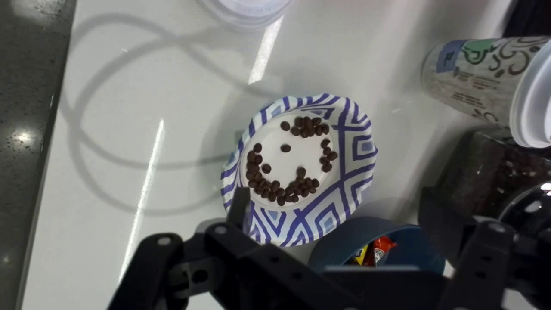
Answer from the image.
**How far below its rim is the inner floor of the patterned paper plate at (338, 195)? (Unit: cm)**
3.9 centimeters

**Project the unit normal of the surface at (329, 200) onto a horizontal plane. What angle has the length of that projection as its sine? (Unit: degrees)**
69°

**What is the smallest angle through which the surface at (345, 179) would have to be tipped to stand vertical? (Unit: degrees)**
19°

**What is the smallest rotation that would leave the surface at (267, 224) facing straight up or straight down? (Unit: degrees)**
66°

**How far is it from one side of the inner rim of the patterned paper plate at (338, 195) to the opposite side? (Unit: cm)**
13.5 centimeters

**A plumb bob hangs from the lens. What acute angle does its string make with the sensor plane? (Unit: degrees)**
58°

